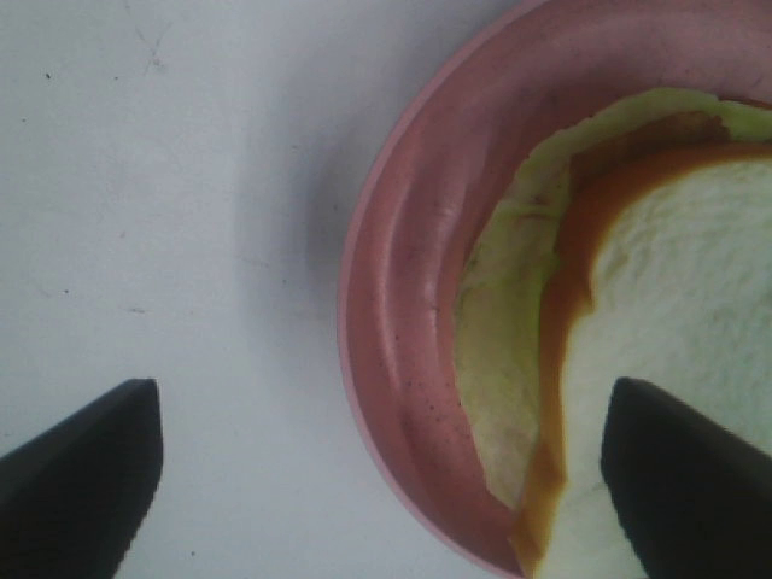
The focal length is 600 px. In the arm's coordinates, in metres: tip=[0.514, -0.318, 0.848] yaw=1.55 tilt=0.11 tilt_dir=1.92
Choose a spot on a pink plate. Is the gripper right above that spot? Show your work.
Pink plate: pixel (398, 303)
Where the gripper would land: (356, 281)
Offset right in the picture ~ 0.015 m
Offset up in the picture ~ -0.012 m
Picture right, in the arm's axes = (cos(yaw), sin(yaw)) = (cos(1.55), sin(1.55)) = (0.021, 1.000)
Picture up, in the arm's axes = (-sin(yaw), cos(yaw)) = (-1.000, 0.021)
Move = offset right * picture right + offset up * picture up = 0.015 * (0.021, 1.000) + (-0.012) * (-1.000, 0.021) = (0.012, 0.015) m
New position = tip + move = (0.514, -0.318) + (0.012, 0.015) = (0.526, -0.303) m
Distance to move = sqrt(0.012**2 + 0.015**2) = 0.019 m
Lined up (within 0.02 m)? 0.019 < 0.02, so yes
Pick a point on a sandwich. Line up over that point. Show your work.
Sandwich: pixel (676, 278)
Where the gripper would land: (356, 281)
Offset right in the picture ~ 0.088 m
Offset up in the picture ~ 0.011 m
Picture right, in the arm's axes = (cos(yaw), sin(yaw)) = (cos(1.55), sin(1.55)) = (0.021, 1.000)
Picture up, in the arm's axes = (-sin(yaw), cos(yaw)) = (-1.000, 0.021)
Move = offset right * picture right + offset up * picture up = 0.088 * (0.021, 1.000) + 0.011 * (-1.000, 0.021) = (-0.009, 0.088) m
New position = tip + move = (0.514, -0.318) + (-0.009, 0.088) = (0.505, -0.230) m
Distance to move = sqrt((-0.009)**2 + 0.088**2) = 0.088 m
Lined up before moving (within 0.02 m)? 0.088 >= 0.02, so no
